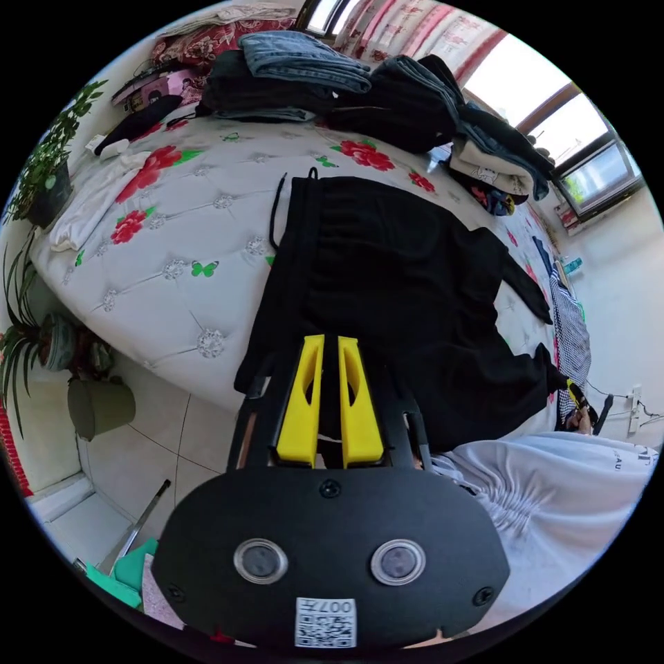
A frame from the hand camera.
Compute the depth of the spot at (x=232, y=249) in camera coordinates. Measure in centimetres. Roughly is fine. Roughly 30 centimetres
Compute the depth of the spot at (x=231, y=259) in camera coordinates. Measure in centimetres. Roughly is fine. Roughly 30 centimetres
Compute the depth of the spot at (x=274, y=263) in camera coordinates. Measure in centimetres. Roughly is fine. Roughly 30 centimetres
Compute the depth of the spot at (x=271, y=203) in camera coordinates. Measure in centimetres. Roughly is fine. Roughly 34 centimetres
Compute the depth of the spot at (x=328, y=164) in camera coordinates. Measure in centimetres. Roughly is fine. Roughly 41 centimetres
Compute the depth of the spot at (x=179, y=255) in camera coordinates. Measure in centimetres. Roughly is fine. Roughly 27 centimetres
